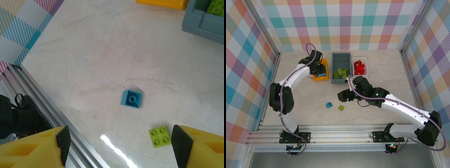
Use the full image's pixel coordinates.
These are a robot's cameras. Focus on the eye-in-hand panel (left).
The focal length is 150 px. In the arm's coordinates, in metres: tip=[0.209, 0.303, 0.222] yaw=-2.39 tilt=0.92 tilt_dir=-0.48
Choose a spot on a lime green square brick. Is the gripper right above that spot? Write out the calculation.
Lime green square brick: pixel (160, 136)
Where the gripper would land: (164, 136)
Gap right in the image ≈ -0.009 m
Gap up in the image ≈ 0.000 m
Image right, in the arm's axes = (cos(yaw), sin(yaw)) = (cos(-2.39), sin(-2.39)) = (-0.731, -0.683)
Image up, in the arm's axes = (-sin(yaw), cos(yaw)) = (0.683, -0.731)
Move = gap right × image right + gap up × image up = -0.009 × (-0.731, -0.683) + 0.000 × (0.683, -0.731) = (0.007, 0.006) m
Goal = tip + move = (0.209, 0.303) + (0.007, 0.006) = (0.216, 0.309) m
Distance to move = √(0.007² + 0.006²) = 0.009 m
Lined up (within 0.02 m)? 0.009 < 0.02, so yes
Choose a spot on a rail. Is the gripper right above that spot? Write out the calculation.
Rail: pixel (48, 108)
Where the gripper would land: (164, 136)
Gap right in the image ≈ -0.318 m
Gap up in the image ≈ 0.079 m
Image right, in the arm's axes = (cos(yaw), sin(yaw)) = (cos(-2.39), sin(-2.39)) = (-0.731, -0.683)
Image up, in the arm's axes = (-sin(yaw), cos(yaw)) = (0.683, -0.731)
Move = gap right × image right + gap up × image up = -0.318 × (-0.731, -0.683) + 0.079 × (0.683, -0.731) = (0.286, 0.159) m
Goal = tip + move = (0.209, 0.303) + (0.286, 0.159) = (0.495, 0.462) m
Distance to move = √(0.286² + 0.159²) = 0.327 m
Lined up (within 0.02 m)? 0.327 ≥ 0.02, so no
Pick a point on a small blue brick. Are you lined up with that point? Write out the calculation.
Small blue brick: pixel (132, 99)
Where the gripper would land: (164, 136)
Gap right in the image ≈ -0.059 m
Gap up in the image ≈ 0.073 m
Image right, in the arm's axes = (cos(yaw), sin(yaw)) = (cos(-2.39), sin(-2.39)) = (-0.731, -0.683)
Image up, in the arm's axes = (-sin(yaw), cos(yaw)) = (0.683, -0.731)
Move = gap right × image right + gap up × image up = -0.059 × (-0.731, -0.683) + 0.073 × (0.683, -0.731) = (0.093, -0.013) m
Goal = tip + move = (0.209, 0.303) + (0.093, -0.013) = (0.302, 0.290) m
Distance to move = √(0.093² + (-0.013)²) = 0.094 m
Lined up (within 0.02 m)? 0.094 ≥ 0.02, so no
